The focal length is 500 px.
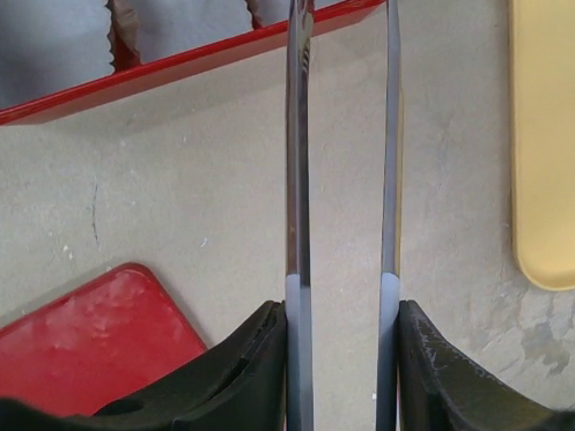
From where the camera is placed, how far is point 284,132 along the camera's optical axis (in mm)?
289

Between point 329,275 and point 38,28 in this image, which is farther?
point 329,275

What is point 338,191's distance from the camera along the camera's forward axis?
29.8cm

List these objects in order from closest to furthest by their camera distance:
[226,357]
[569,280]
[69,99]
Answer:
[226,357] → [69,99] → [569,280]

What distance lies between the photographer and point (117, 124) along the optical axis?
0.283m

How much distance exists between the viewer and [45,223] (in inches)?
11.46

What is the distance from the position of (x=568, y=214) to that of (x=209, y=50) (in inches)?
9.77

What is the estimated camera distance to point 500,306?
12.66 inches

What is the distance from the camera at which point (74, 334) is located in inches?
11.90

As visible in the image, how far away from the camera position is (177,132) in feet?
0.938

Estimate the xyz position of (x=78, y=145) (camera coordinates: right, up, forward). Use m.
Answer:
(-0.109, 0.037, 0.284)

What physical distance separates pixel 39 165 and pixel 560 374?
363 millimetres

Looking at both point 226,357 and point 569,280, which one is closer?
point 226,357

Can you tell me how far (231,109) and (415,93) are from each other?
0.351 feet

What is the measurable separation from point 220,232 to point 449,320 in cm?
16.0

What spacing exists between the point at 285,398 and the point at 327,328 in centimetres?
19.0

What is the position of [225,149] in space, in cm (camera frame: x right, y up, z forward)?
(-3.4, 3.7, 28.9)

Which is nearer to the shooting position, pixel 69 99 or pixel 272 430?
pixel 272 430

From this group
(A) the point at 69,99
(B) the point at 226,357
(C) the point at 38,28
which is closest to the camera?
(B) the point at 226,357

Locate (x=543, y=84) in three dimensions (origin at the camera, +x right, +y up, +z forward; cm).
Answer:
(16.0, 8.2, 29.1)

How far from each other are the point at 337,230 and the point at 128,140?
0.126 m

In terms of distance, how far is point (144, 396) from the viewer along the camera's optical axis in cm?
8.1

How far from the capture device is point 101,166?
28.7 cm
